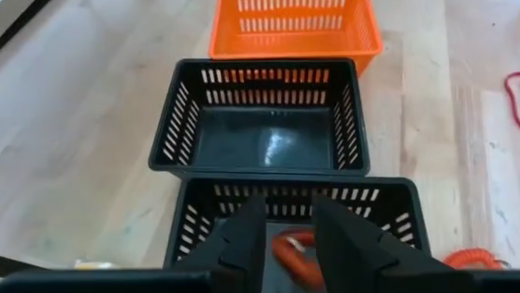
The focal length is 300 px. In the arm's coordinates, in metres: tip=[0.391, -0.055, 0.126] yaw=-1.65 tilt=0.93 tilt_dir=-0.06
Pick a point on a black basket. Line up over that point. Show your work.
Black basket: pixel (295, 225)
Spot straight below the gripper: (277, 275)
Offset right in the picture ~ 0.015 m
Offset up in the picture ~ 0.037 m
Picture right, in the arm's axes = (cos(yaw), sin(yaw)) = (cos(-1.65), sin(-1.65)) = (-0.079, -0.997)
Picture up, in the arm's axes = (-sin(yaw), cos(yaw)) = (0.997, -0.079)
Move = offset right * picture right + offset up * picture up = 0.015 * (-0.079, -0.997) + 0.037 * (0.997, -0.079) = (0.036, -0.018) m
Goal = tip + move = (0.391, -0.055) + (0.036, -0.018) = (0.427, -0.073) m
Length of the move = sqrt(0.036**2 + (-0.018)**2) = 0.040 m
Lined up to begin with (within 0.02 m)? 0.040 >= 0.02, so no
